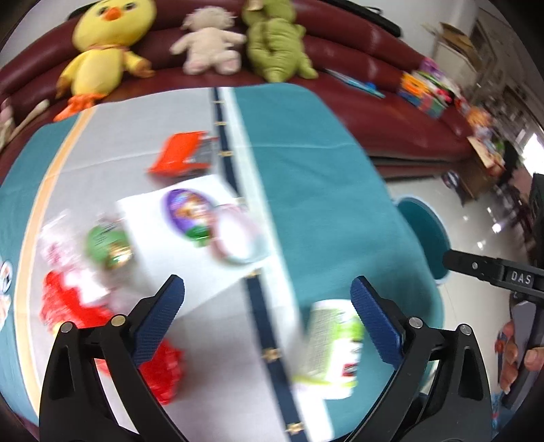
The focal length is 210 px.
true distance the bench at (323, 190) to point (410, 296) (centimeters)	19.8
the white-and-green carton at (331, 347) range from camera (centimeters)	13.9
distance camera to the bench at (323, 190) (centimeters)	29.0
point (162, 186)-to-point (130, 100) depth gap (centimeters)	10.9
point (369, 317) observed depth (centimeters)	8.2
